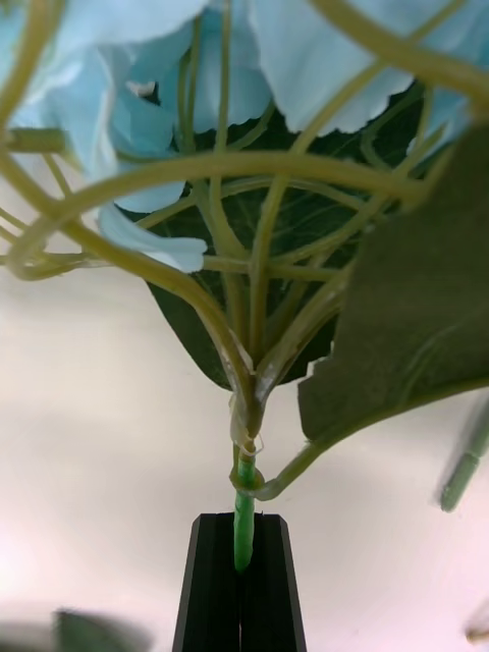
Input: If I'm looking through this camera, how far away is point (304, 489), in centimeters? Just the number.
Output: 17.0
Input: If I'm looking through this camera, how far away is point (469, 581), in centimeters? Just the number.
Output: 20.2
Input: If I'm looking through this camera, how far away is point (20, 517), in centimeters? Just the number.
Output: 17.2
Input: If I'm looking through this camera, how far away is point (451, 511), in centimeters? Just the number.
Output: 17.9
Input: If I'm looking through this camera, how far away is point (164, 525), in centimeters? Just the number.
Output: 17.7
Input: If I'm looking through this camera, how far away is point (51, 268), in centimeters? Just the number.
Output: 12.5
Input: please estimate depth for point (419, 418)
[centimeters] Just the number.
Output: 15.6
